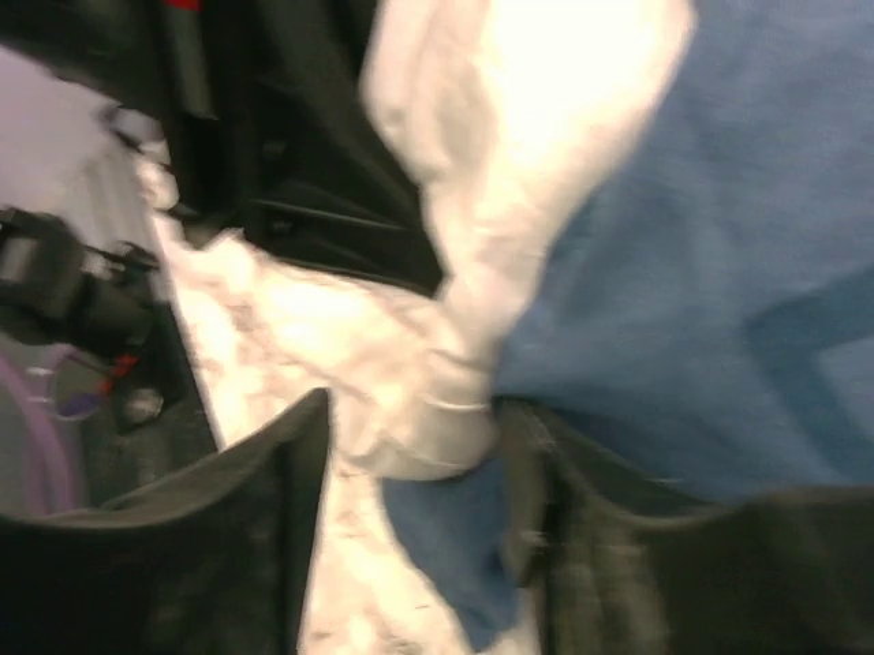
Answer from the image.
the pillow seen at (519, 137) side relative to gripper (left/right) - right
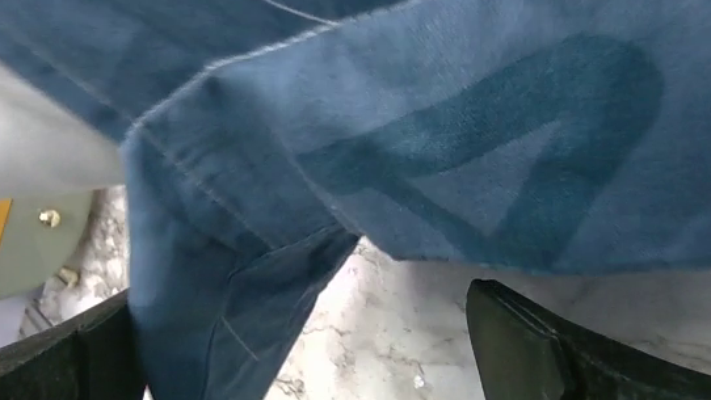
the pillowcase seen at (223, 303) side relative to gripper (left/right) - left
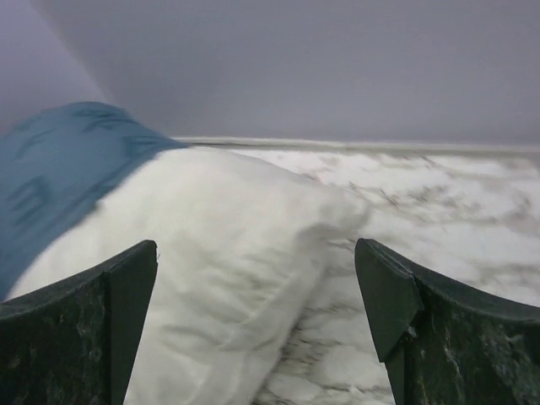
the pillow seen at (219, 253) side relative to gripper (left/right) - left
